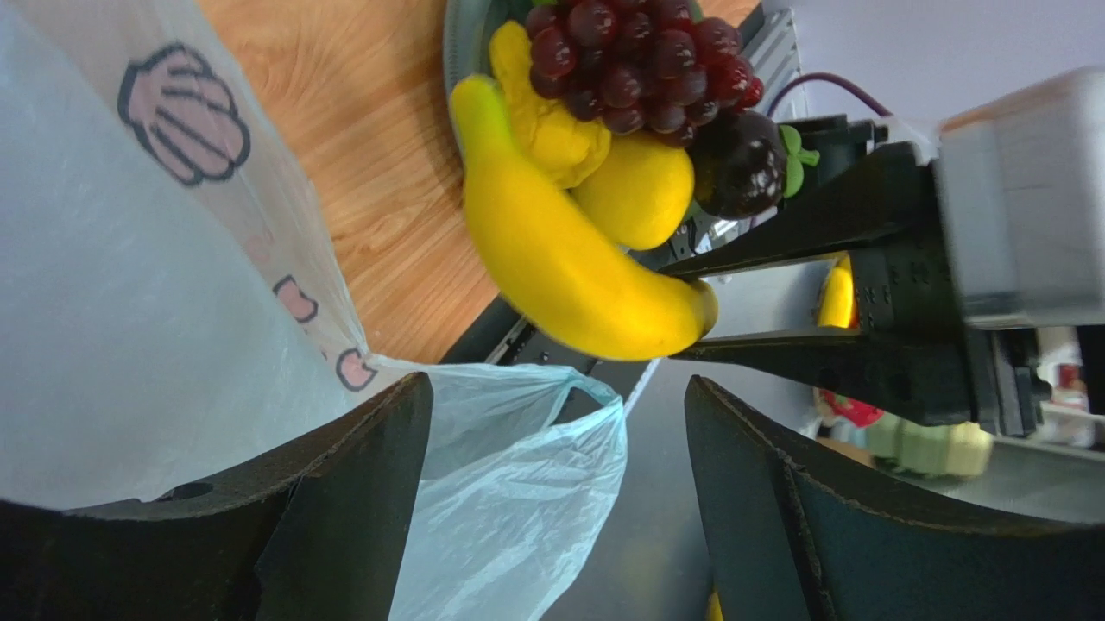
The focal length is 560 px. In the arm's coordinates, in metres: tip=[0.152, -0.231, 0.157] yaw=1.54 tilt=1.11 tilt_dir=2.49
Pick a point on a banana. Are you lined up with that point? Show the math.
Banana: at (619, 311)
Spot straight below the gripper: (312, 344)
Gap right in the picture ~ 0.043 m
Gap up in the picture ~ 0.018 m
Picture right, in the arm's axes = (cos(yaw), sin(yaw)) = (cos(1.54), sin(1.54)) = (0.031, 1.000)
Picture up, in the arm's axes = (-sin(yaw), cos(yaw)) = (-1.000, 0.031)
Move = gap right * picture right + gap up * picture up = 0.043 * (0.031, 1.000) + 0.018 * (-1.000, 0.031) = (-0.017, 0.044) m
Goal = tip + move = (0.152, -0.231) + (-0.017, 0.044) = (0.135, -0.187) m
Length of the move = sqrt((-0.017)**2 + 0.044**2) = 0.047 m
Lined up (within 0.02 m)? 0.047 >= 0.02, so no
